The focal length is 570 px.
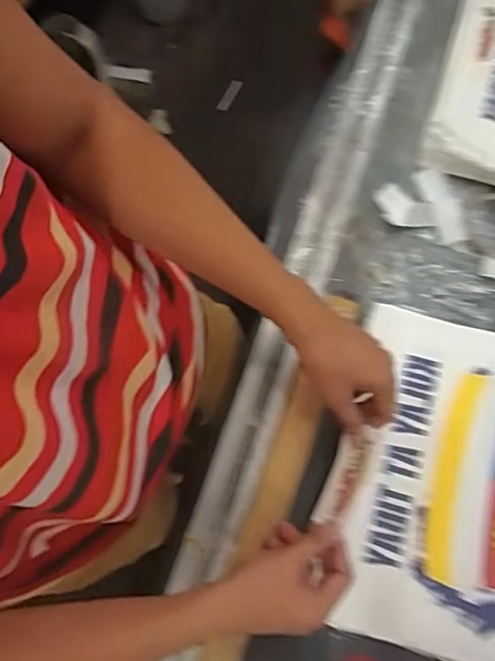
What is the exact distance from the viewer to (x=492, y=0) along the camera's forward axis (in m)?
0.68

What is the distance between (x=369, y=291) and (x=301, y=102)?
1096 mm

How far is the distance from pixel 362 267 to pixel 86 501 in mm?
384

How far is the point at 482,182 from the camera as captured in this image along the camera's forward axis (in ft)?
2.23

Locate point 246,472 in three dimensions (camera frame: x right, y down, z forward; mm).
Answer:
(2, 144, 615)

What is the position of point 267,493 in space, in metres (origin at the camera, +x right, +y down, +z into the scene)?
(0.024, 0.161, 0.599)

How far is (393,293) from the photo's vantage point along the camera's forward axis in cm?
66.1

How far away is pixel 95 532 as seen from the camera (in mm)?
559

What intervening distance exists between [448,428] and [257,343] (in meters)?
0.23

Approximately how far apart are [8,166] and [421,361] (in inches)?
19.38

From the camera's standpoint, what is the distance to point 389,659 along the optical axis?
584 mm

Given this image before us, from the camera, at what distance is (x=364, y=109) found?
0.69 meters

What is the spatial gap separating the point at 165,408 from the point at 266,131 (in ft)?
4.21

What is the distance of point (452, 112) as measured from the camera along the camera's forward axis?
66.3cm

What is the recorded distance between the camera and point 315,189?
2.196ft

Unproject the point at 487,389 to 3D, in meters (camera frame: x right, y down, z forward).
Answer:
(0.267, 0.059, 0.622)

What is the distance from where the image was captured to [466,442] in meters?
0.61
